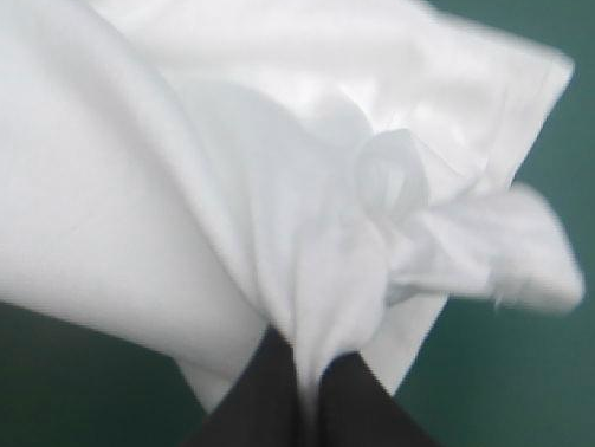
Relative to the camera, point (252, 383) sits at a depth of 92 millimetres.
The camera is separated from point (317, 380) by 96 millimetres.
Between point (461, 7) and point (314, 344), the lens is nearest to point (314, 344).
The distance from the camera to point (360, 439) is 77 millimetres.
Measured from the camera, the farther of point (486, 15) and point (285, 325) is point (486, 15).
